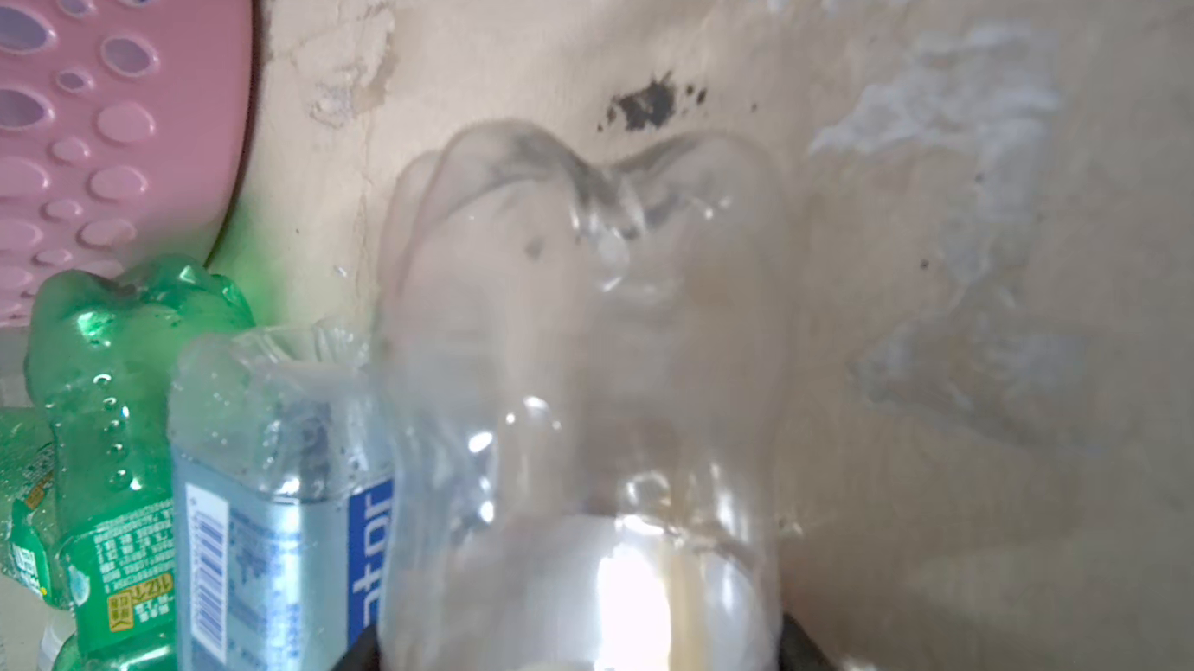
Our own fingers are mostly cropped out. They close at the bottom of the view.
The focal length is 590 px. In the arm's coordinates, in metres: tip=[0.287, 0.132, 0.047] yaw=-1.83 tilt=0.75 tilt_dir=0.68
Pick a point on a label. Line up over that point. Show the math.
Label: at (118, 555)
Where the gripper would land: (571, 654)
Error right in the image ~ -0.135 m
Error up in the image ~ -0.012 m, after correcting for the viewing angle (in raw pixels, the point is above the landing spot)
Image right, in the arm's axes = (cos(yaw), sin(yaw)) = (cos(-1.83), sin(-1.83)) = (-0.256, -0.967)
Image up, in the arm's axes = (-sin(yaw), cos(yaw)) = (0.967, -0.256)
Move = error right * image right + error up * image up = -0.135 * (-0.256, -0.967) + (-0.012) * (0.967, -0.256) = (0.023, 0.134) m
Target = tip + move = (0.287, 0.132) + (0.023, 0.134) = (0.310, 0.266) m
Distance to move = sqrt(0.023**2 + 0.134**2) = 0.136 m
Lined up before the move (within 0.02 m)? 0.136 >= 0.02, so no
